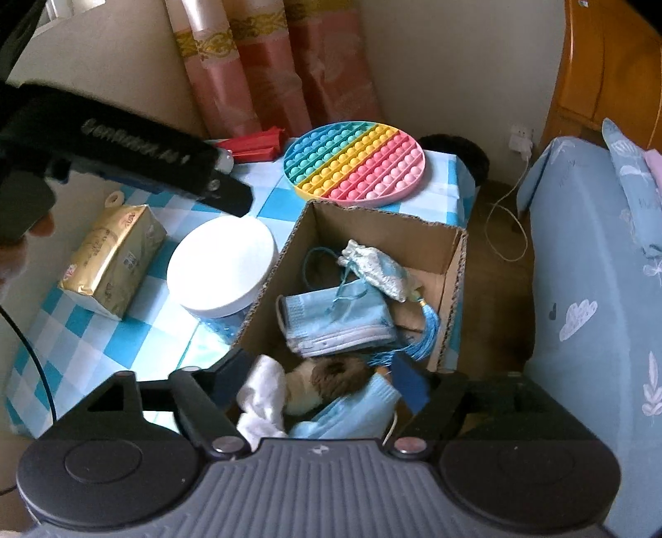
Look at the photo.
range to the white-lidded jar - 23.2 cm.
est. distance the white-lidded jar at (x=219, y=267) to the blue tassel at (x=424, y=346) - 16.7 cm.
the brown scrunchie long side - 4.1 cm.
